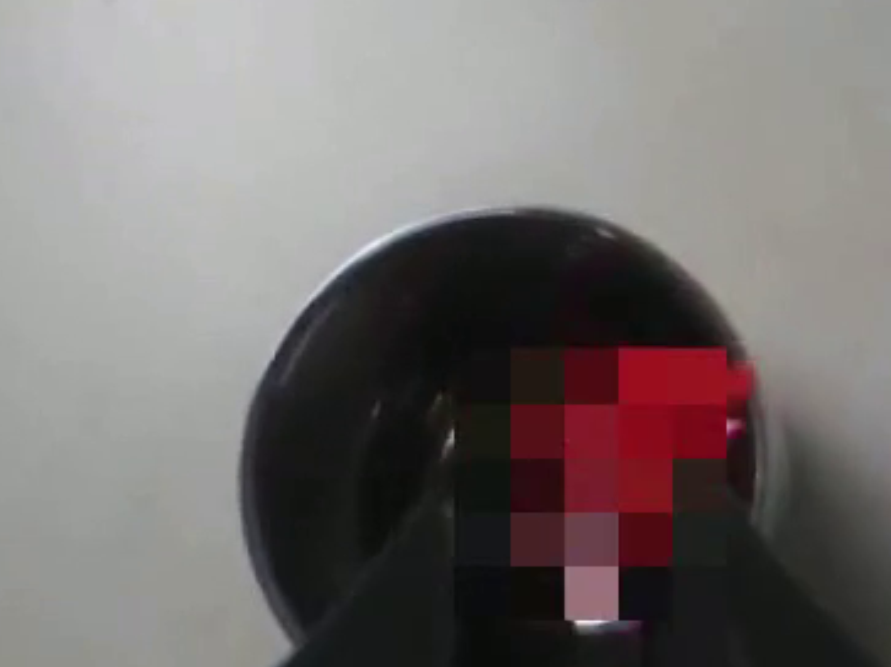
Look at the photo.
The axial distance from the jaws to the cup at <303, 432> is 4.6 cm.
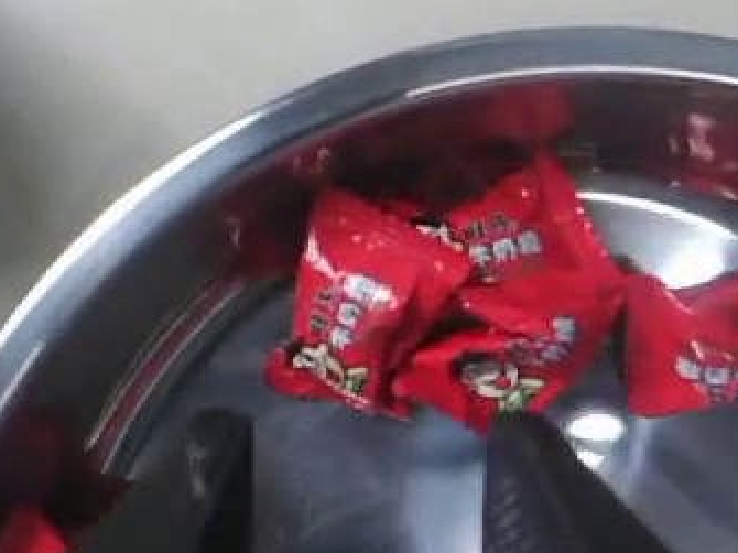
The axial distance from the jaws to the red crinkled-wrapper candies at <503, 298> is 6.8 cm.
